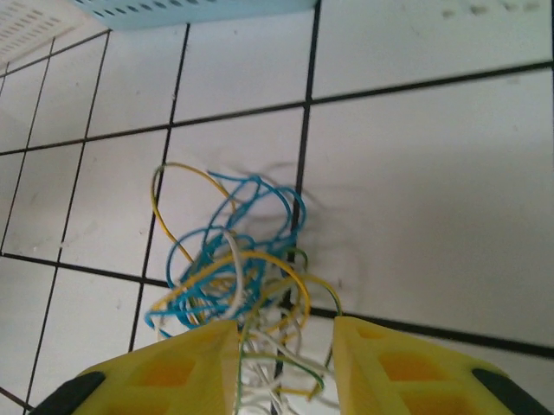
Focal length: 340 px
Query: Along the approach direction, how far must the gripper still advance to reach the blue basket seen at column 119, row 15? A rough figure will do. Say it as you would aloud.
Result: twenty-two centimetres
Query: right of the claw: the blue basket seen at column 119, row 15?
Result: no
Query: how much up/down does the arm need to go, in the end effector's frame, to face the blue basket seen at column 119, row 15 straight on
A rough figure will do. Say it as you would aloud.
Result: nine centimetres up
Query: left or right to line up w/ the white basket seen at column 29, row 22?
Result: left
